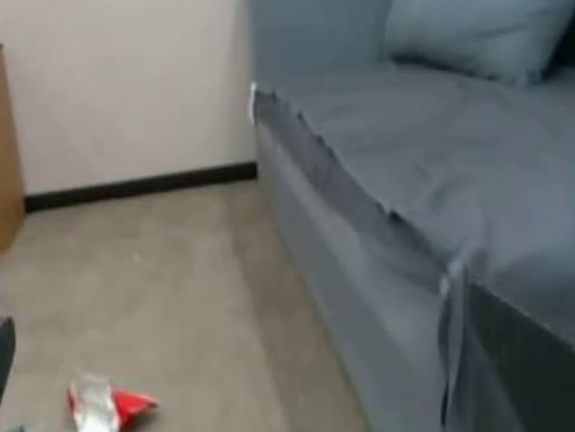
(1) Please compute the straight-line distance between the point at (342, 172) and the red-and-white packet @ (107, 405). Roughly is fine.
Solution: About 0.5 m.
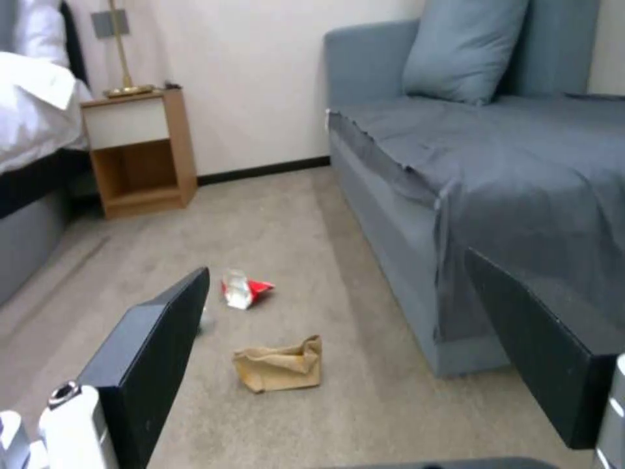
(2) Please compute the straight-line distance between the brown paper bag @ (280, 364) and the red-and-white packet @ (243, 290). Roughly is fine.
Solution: About 0.3 m.
